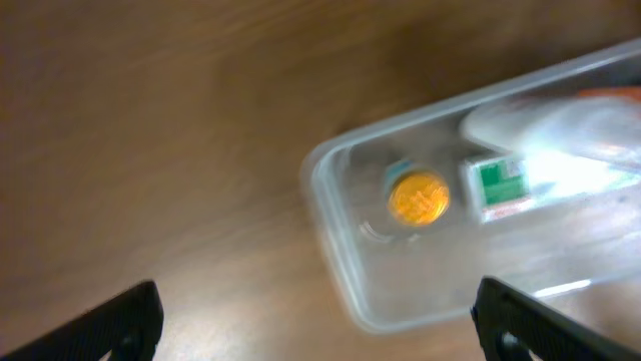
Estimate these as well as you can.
**Question:** In this wrist-cam shot, is the container at (408, 270) on the left or the right side of the fingers? Tell me briefly.
**Answer:** Going by the photo, right.

**Question:** How far forward is the white bottle, measured from the fingertips along where the gripper points? Tell me briefly.
**Answer:** Something like 8.2 cm.

**Question:** What is the remaining forward travel for the fingers to reach the container at (408, 270)? Tell me briefly.
**Answer:** The container at (408, 270) is 17.2 cm ahead.

